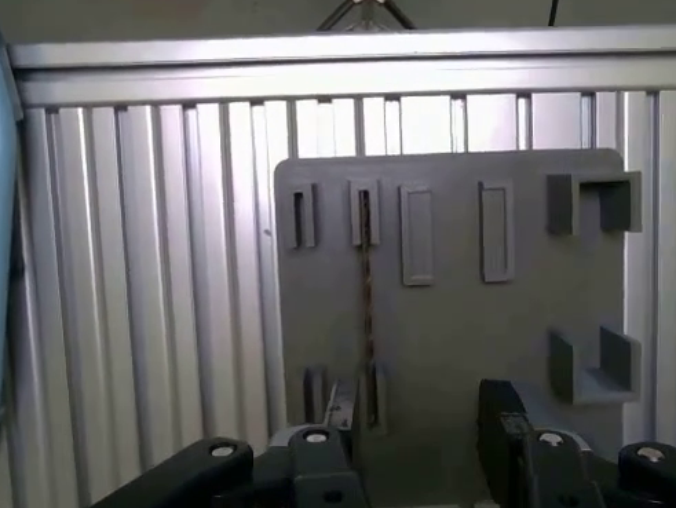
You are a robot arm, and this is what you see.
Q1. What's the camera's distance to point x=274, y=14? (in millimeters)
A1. 1084

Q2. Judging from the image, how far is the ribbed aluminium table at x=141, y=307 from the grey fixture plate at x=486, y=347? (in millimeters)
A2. 209

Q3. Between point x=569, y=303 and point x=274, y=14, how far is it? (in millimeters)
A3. 959

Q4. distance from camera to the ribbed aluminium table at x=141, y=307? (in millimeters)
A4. 335

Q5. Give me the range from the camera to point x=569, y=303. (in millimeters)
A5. 319

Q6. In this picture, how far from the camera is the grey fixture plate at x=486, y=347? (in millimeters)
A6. 324

